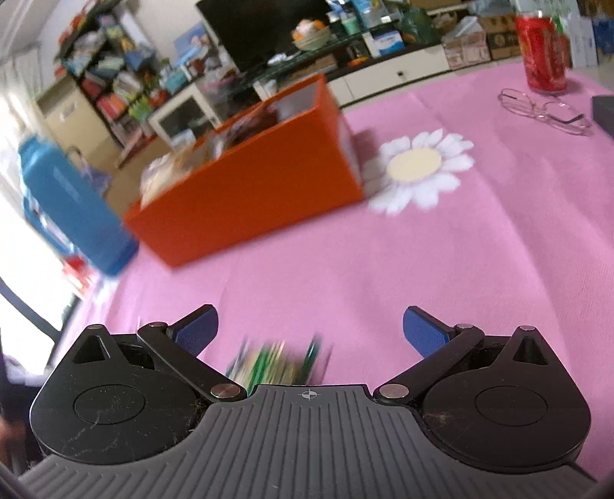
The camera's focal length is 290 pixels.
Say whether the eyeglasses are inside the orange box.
no, they aren't
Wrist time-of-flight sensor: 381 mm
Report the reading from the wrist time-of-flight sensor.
The wrist time-of-flight sensor reads 381 mm.
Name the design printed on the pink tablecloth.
a white daisy with a yellow centre
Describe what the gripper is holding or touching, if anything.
Something blurry, green and white is between the gripper's fingers, though it's unclear whether they are touching it.
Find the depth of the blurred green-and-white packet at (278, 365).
around 16.6 centimetres
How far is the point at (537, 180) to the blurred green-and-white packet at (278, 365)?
around 24.4 centimetres
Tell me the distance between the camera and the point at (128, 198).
around 132.3 centimetres
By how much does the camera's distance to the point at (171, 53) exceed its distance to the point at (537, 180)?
around 151.0 centimetres
